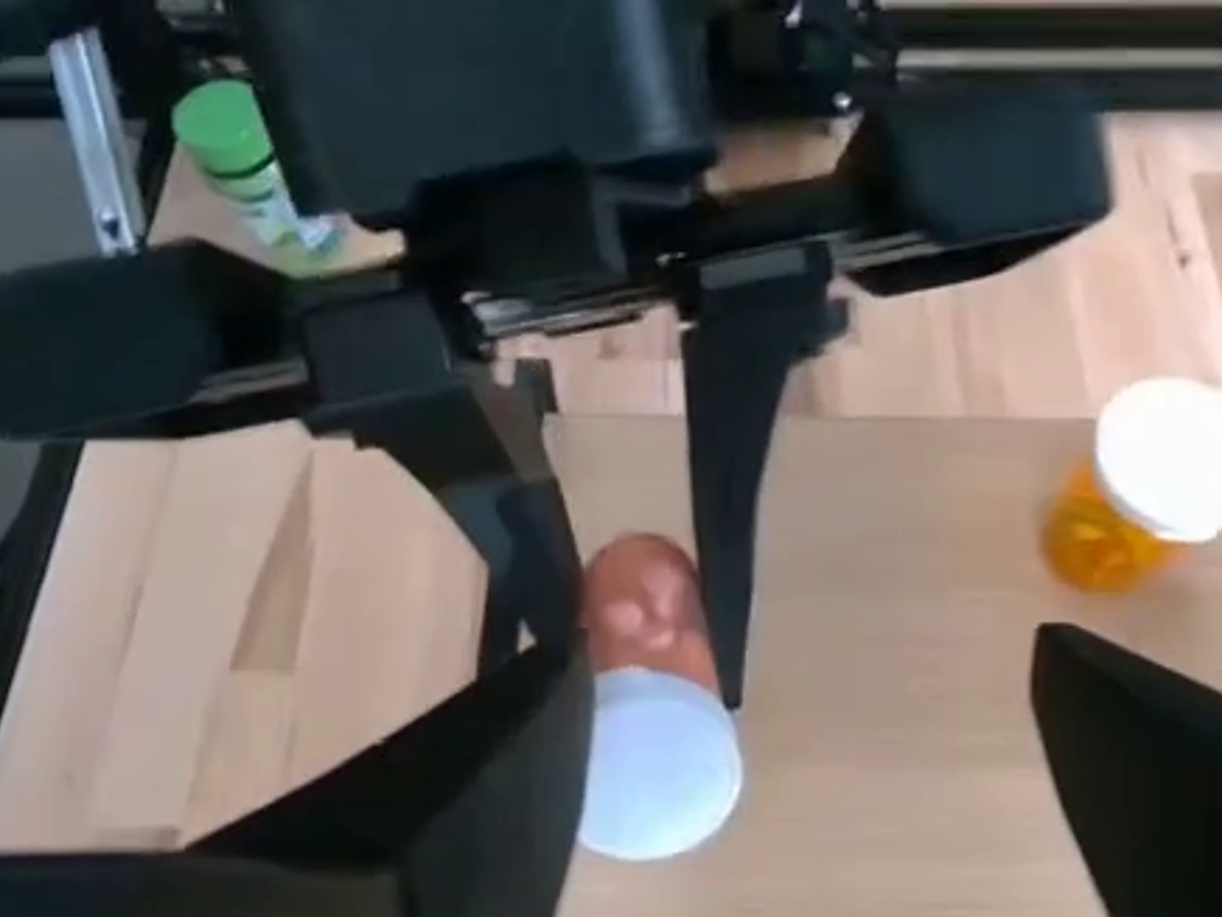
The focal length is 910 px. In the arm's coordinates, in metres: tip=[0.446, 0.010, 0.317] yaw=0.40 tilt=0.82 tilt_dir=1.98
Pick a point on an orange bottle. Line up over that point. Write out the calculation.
Orange bottle: at (1167, 480)
Where the gripper would land: (783, 831)
Offset right in the image ≈ 0.100 m
Offset up in the image ≈ 0.080 m
Image right, in the arm's axes = (cos(yaw), sin(yaw)) = (cos(0.40), sin(0.40)) = (0.921, 0.389)
Image up, in the arm's axes = (-sin(yaw), cos(yaw)) = (-0.389, 0.921)
Move = offset right × image right + offset up × image up = 0.100 × (0.921, 0.389) + 0.080 × (-0.389, 0.921) = (0.061, 0.113) m
Goal = tip + move = (0.446, 0.010) + (0.061, 0.113) = (0.507, 0.123) m
Length of the move = √(0.061² + 0.113²) = 0.128 m
Lined up before moving (within 0.02 m)? 0.128 ≥ 0.02, so no
